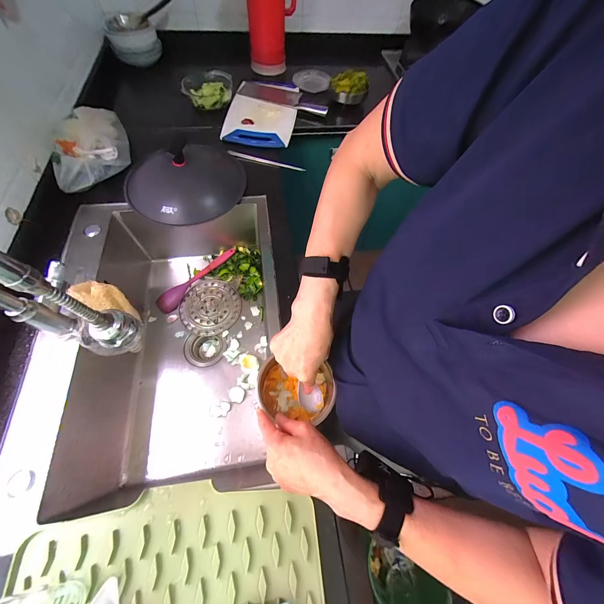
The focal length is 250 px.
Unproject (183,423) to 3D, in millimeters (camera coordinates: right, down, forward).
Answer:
(-279, 285, 597)

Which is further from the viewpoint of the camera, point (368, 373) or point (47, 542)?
point (47, 542)

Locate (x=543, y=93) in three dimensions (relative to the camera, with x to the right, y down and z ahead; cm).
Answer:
(13.8, -12.0, 14.5)

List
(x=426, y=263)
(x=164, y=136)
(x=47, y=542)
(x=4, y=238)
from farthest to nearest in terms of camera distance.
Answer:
1. (x=164, y=136)
2. (x=4, y=238)
3. (x=47, y=542)
4. (x=426, y=263)

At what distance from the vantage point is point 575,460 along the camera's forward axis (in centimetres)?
12.9

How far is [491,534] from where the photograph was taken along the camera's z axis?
24.8 centimetres

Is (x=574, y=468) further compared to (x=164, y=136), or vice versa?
(x=164, y=136)

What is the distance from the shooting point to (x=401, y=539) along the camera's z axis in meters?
0.253

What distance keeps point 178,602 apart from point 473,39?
2.185ft

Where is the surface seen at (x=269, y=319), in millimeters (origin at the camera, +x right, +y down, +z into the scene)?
(-67, 37, 528)

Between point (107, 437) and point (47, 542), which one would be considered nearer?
point (47, 542)

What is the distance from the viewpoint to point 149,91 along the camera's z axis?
935 mm

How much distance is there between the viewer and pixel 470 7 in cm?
90.2

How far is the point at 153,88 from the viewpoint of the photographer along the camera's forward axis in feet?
3.054

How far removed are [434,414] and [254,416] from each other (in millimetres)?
493

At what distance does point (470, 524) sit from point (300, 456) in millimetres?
183

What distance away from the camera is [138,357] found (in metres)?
0.633

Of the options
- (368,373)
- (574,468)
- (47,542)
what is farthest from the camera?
(47,542)

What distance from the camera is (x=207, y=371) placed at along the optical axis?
650mm

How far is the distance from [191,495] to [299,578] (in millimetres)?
186

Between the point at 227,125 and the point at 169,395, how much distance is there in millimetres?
771

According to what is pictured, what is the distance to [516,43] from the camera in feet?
0.488

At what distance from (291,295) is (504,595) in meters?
0.468
